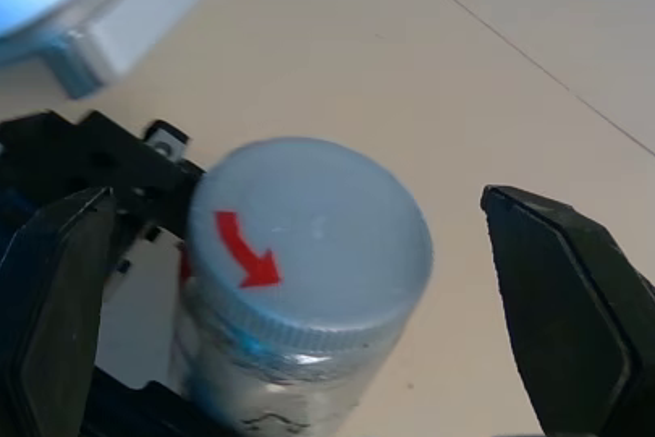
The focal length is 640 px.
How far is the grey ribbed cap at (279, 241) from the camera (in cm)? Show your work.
True size: about 5.1 cm
Endpoints: (188, 230), (430, 261)
Size in pixels = sqrt((430 - 188)^2 + (261 - 230)^2) = 244 px
Depth = focal length * true size / size in pixels = 640 * 5.1 / 244 = 13.4 cm
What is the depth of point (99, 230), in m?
0.116
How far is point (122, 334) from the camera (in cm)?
28.4
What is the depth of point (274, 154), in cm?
14.7
